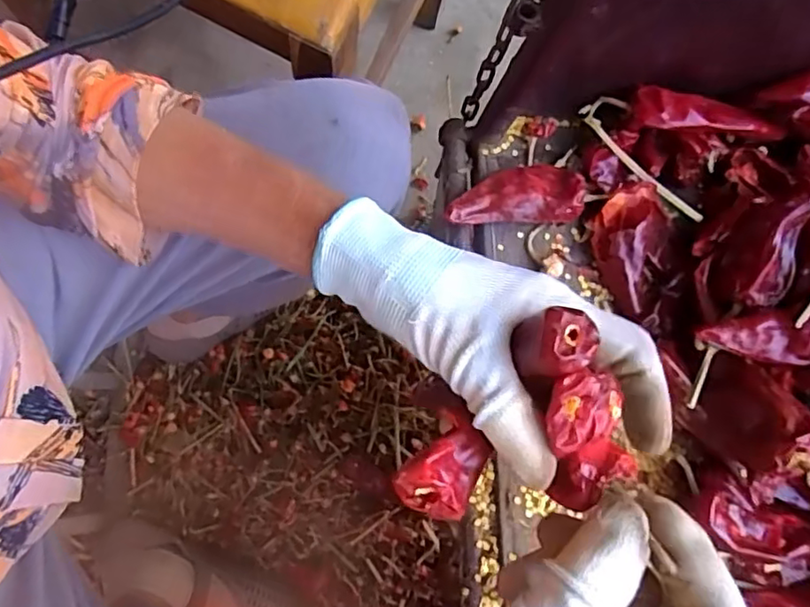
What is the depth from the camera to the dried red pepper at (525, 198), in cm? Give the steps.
Edges: (446, 207), (585, 206)
Actual span across the line of sight ≈ 8.2 cm
Span in pixels = √((585 - 446)² + (207 - 206)²) = 139 px
Focal length ≈ 600 px
Depth = focal length × actual span / span in pixels = 600 × 8.2 / 139 = 35.4 cm
